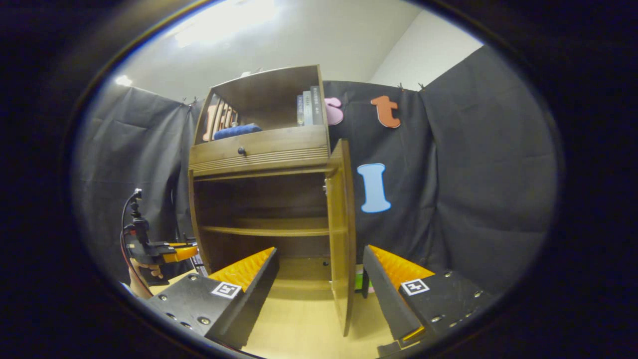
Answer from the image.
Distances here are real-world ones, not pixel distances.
est. distance the point at (278, 91) to the point at (402, 193) = 1004 millimetres
camera depth of the point at (280, 212) = 882 millimetres
d(the point at (214, 252), the point at (434, 237)) = 1298 millimetres
3D distance between the point at (280, 212) and the point at (433, 264) = 1112 millimetres
depth reading for the point at (214, 252) = 558 millimetres
the point at (402, 193) depth = 864 millimetres
which farther the point at (278, 91) vs the point at (217, 261) = the point at (278, 91)
